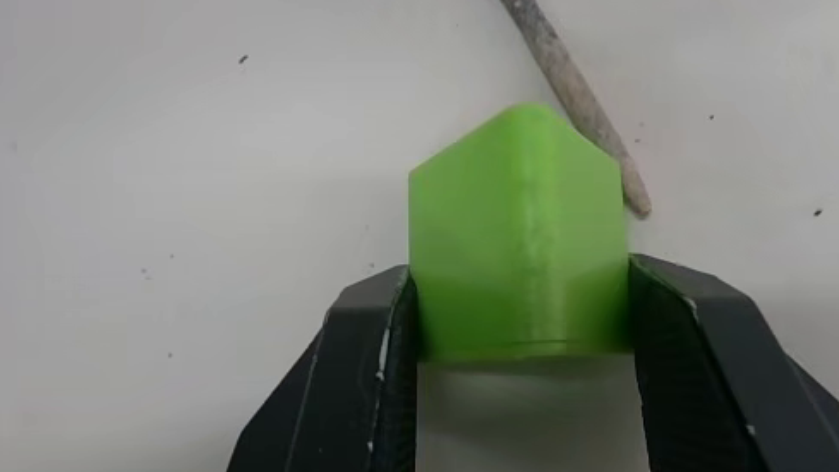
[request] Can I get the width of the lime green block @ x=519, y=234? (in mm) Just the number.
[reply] 30
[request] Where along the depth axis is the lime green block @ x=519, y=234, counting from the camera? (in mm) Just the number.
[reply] 77
